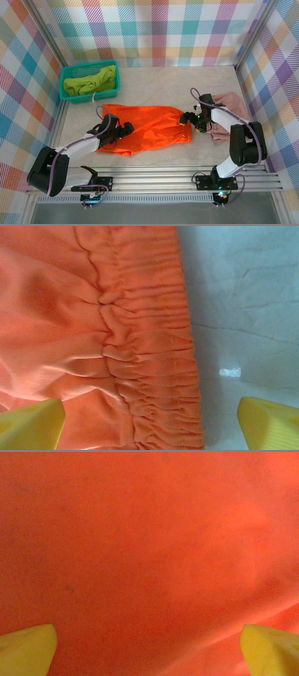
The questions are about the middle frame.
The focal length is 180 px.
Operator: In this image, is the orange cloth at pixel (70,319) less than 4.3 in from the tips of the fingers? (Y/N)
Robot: Y
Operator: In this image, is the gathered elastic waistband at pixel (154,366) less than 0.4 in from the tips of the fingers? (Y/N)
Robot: N
